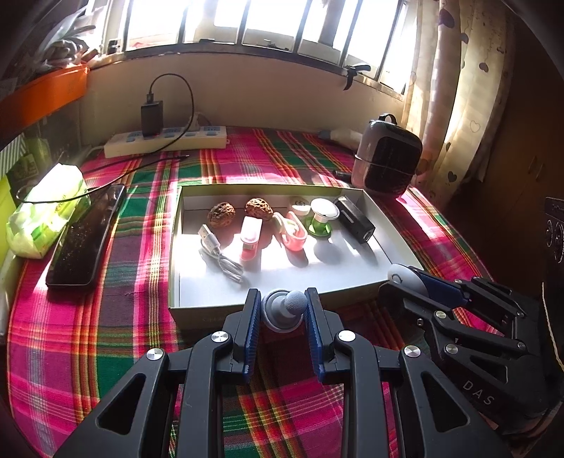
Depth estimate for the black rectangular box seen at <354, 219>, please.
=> Close to 252 mm.
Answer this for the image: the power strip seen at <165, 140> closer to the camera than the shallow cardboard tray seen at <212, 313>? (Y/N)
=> N
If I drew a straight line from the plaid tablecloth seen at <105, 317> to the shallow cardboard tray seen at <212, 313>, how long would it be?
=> Estimated: 104 mm.
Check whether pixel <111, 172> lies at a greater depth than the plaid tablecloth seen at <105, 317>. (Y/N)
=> Y
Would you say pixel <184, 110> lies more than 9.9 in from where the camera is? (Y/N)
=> Y
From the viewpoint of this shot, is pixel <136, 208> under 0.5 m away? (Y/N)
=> Y
